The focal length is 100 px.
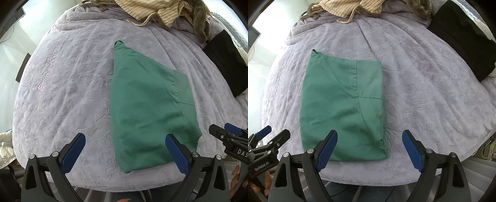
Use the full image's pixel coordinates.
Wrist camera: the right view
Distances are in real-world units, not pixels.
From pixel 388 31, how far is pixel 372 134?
1.253 feet

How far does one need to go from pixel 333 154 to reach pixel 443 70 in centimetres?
42.2

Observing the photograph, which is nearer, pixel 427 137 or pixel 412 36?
pixel 427 137

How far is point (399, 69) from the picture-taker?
27.2 centimetres

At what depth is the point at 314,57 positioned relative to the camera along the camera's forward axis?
26.2 centimetres

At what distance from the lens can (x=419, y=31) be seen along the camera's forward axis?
296 mm

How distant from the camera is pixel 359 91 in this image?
234 mm

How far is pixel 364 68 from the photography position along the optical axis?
0.827 ft

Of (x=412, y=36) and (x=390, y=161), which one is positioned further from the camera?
(x=412, y=36)

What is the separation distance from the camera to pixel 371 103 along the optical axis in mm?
221

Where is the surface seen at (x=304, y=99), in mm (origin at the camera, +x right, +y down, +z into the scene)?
(-191, -17, 231)

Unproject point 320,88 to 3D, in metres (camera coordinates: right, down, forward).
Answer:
(-0.140, -0.049, 0.239)

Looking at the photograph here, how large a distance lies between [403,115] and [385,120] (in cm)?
4.9

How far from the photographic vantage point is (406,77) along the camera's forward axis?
263mm

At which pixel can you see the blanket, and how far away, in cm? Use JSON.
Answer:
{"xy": [418, 93], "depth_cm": 24.8}

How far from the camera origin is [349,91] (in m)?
0.237

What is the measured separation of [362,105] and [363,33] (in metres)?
0.307
